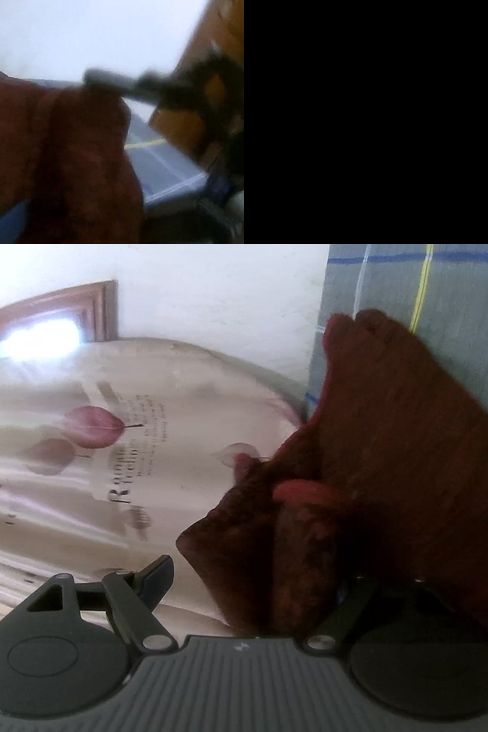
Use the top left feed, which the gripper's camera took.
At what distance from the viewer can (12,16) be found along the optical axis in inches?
18.57

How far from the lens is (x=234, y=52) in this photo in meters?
1.057

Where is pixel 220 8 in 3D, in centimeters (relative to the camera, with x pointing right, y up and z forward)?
(32.1, 37.0, 82.7)

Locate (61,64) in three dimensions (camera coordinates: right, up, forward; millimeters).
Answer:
(-134, 127, 603)

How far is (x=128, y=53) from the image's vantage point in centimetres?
71.2

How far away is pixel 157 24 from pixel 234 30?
41.4 centimetres

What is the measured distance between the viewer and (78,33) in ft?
1.926

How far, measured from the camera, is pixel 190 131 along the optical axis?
3.722ft

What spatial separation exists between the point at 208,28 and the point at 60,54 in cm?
51.2

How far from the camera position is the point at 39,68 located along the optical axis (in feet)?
1.878

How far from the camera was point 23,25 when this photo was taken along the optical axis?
49.7cm

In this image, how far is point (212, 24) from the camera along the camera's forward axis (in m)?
0.851

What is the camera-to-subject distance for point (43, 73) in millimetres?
584

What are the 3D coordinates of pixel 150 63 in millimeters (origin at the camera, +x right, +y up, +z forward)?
(82, 164, 784)
